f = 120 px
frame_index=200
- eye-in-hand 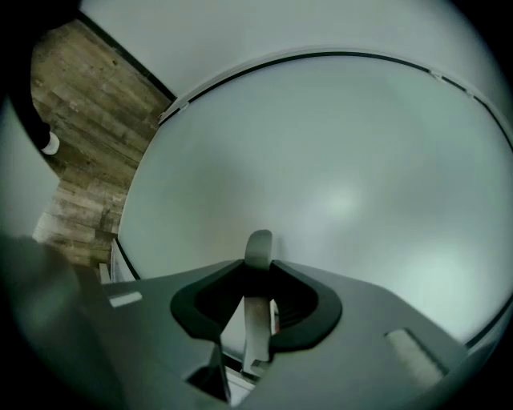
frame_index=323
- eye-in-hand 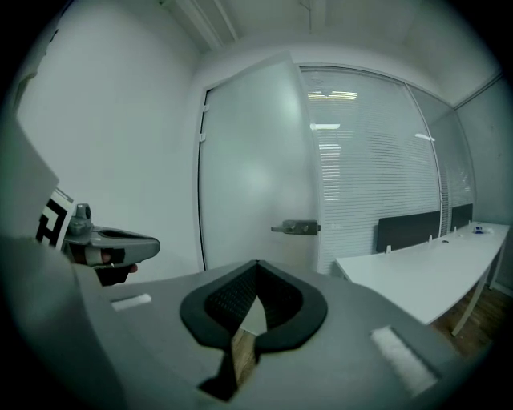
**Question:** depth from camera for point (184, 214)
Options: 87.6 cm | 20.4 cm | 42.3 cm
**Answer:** 87.6 cm

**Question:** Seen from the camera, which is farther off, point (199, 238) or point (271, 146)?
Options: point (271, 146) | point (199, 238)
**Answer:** point (199, 238)

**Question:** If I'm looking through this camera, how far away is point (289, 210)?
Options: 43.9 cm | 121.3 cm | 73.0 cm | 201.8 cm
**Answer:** 73.0 cm

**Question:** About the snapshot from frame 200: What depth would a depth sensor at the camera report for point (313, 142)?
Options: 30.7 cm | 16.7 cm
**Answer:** 16.7 cm

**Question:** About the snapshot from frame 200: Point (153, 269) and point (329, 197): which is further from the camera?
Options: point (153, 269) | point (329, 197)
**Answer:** point (153, 269)

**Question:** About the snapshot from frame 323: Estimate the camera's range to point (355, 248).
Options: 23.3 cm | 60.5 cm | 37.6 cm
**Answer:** 60.5 cm

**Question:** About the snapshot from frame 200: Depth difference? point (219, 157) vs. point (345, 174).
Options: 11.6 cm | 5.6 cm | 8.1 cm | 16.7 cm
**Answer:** 8.1 cm

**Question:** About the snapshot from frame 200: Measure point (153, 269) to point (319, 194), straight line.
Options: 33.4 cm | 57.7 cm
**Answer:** 33.4 cm

